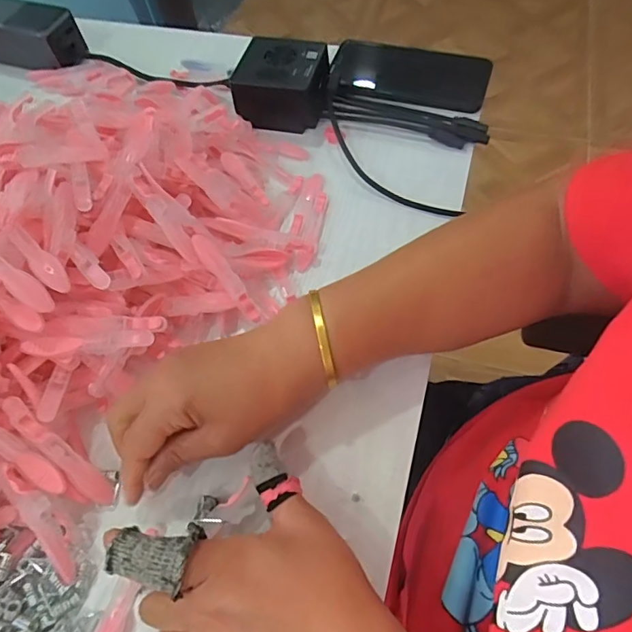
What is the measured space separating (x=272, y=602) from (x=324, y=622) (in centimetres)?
2.5

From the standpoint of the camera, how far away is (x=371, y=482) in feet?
0.995

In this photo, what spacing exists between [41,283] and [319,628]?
25.0 centimetres

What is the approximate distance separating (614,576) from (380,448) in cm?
14.0

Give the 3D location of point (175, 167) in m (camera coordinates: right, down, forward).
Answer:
(-0.109, -0.115, 0.377)

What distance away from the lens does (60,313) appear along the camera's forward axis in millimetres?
324

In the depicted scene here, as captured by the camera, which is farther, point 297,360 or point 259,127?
point 259,127

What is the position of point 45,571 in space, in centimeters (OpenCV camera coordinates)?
(-15.7, 14.8, 28.6)

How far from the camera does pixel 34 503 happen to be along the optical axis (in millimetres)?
286

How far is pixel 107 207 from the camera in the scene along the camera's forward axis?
0.346m

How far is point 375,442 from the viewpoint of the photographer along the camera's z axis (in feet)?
1.028

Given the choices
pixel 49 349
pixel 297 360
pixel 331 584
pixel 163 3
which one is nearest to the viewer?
pixel 331 584

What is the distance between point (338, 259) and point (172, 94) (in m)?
0.266

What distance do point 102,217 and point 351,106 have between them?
0.263 meters

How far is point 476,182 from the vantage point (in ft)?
4.780

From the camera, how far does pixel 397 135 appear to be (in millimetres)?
455

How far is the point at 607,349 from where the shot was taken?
9.35 inches

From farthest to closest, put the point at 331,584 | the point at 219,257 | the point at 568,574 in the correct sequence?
the point at 219,257 → the point at 331,584 → the point at 568,574

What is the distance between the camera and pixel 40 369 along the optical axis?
329 mm

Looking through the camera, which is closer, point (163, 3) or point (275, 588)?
point (275, 588)

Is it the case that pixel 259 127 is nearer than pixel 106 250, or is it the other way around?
pixel 106 250

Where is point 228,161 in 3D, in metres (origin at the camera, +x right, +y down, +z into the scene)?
(-0.078, -0.137, 0.432)

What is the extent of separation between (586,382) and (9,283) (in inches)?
12.96
